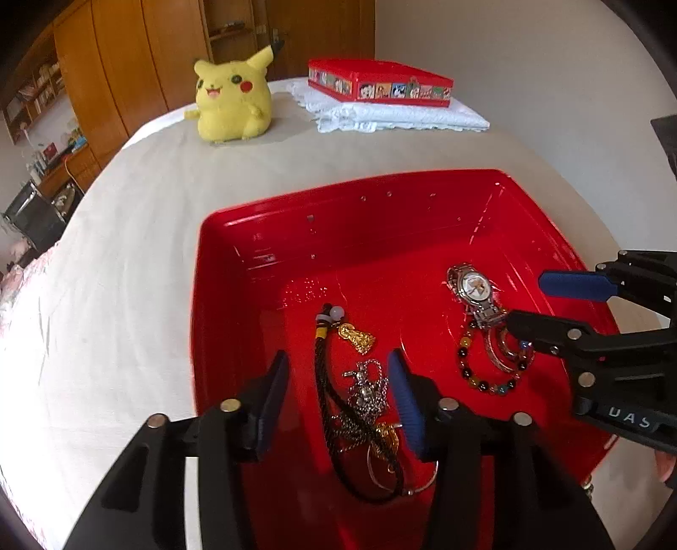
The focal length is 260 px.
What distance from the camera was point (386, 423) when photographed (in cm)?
13.9

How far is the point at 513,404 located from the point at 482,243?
0.492 feet

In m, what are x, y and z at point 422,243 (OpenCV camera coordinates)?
(0.074, -0.039, 0.216)

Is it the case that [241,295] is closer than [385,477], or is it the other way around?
[385,477]

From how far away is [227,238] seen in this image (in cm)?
16.6

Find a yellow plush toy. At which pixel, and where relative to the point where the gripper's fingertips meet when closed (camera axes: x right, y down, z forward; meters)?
(233,104), offset (-0.147, -0.294, 0.146)

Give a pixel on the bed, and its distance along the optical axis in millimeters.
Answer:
(127, 254), 223 millimeters

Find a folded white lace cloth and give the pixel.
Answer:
(394, 116)

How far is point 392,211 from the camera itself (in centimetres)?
19.3

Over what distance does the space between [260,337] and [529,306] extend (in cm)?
21.9

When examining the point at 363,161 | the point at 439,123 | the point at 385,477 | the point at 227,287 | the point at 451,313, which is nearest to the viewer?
the point at 385,477

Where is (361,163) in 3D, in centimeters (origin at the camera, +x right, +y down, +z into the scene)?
(2.9, -15.1, 29.0)

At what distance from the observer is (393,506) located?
0.112 m

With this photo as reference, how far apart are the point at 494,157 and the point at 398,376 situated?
0.403m

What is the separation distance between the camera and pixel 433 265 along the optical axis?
0.671ft

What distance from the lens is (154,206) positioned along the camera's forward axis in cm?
26.6

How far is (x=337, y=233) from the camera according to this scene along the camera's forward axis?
0.642 ft

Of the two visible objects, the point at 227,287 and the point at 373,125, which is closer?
the point at 227,287

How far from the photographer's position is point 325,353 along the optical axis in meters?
0.167

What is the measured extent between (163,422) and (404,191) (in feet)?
0.651
